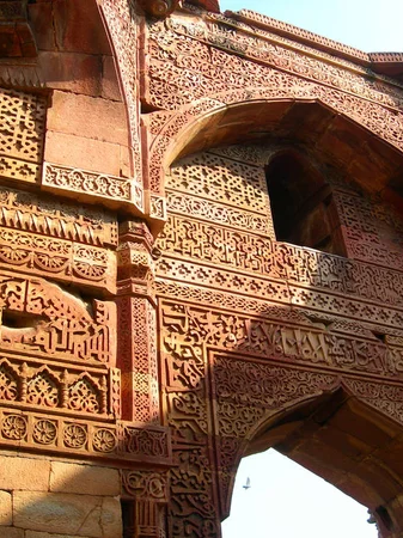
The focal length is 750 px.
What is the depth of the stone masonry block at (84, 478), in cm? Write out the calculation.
Opposite edges: (49, 477), (119, 483)
Actual size ≈ 33.5 cm
Size in the image = √((119 − 49)² + (483 − 477)²) = 70 px
Distance = focal length × actual size / size in the image = 750 × 33.5 / 70 = 358.9 cm
